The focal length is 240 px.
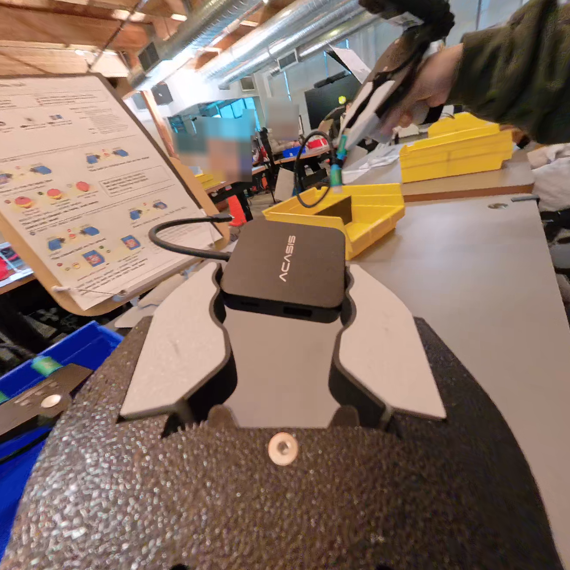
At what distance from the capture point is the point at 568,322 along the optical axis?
0.990 feet

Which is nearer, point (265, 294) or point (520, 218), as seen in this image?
point (265, 294)

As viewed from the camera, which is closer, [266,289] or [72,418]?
[72,418]

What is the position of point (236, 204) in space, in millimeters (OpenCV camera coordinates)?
(-732, -1207, 3607)

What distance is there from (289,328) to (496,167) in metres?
0.82

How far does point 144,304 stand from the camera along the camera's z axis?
0.58 metres

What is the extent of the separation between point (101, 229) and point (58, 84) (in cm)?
32.0

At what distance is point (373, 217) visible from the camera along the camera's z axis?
633 mm

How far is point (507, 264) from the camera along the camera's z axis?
14.93 inches

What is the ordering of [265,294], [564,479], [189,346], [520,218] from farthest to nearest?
[520,218], [564,479], [265,294], [189,346]

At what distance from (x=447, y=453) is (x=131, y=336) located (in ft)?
0.30

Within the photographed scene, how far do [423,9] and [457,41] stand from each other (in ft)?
23.18

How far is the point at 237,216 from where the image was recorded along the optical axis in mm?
3673

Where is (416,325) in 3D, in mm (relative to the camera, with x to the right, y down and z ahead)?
(46, 14, 85)

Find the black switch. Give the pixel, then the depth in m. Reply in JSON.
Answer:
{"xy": [283, 266], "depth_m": 0.122}

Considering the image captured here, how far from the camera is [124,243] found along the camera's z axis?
1.454 ft

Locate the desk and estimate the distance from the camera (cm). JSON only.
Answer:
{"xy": [462, 277], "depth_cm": 38.2}

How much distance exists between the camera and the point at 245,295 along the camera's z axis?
11.0 centimetres

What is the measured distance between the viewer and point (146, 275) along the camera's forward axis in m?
0.44
